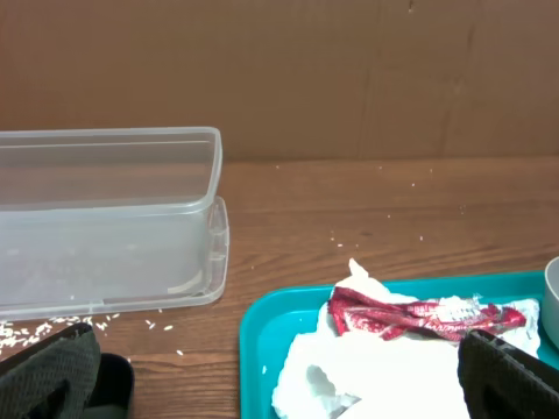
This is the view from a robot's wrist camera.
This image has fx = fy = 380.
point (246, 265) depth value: 38.7 cm
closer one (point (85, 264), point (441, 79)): Point (85, 264)
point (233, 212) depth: 47.9 cm
